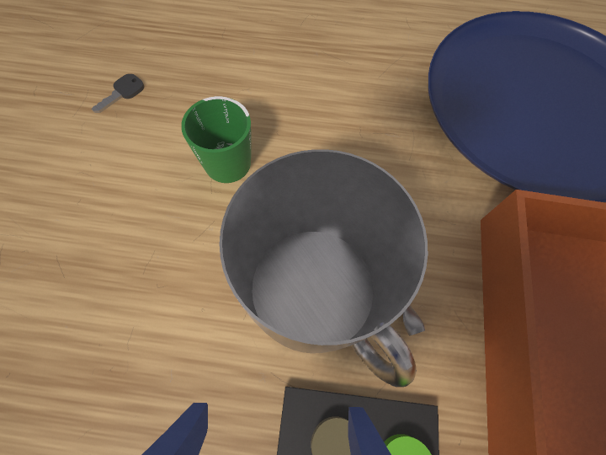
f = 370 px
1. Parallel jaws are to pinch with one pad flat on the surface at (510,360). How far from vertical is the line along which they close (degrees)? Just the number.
90
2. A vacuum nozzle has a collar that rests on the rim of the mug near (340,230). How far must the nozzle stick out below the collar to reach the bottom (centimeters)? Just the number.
9.3
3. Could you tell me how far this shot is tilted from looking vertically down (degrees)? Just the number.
23
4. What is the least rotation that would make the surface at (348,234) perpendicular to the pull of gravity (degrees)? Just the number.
87
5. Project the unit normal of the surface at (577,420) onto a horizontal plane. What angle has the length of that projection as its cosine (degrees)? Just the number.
90
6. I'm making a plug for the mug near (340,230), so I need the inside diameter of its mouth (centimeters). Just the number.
8.7
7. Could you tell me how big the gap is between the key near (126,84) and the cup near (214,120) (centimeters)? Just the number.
8.5
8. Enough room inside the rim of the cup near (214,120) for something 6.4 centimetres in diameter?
Nope.
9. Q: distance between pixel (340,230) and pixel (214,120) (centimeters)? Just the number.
12.1
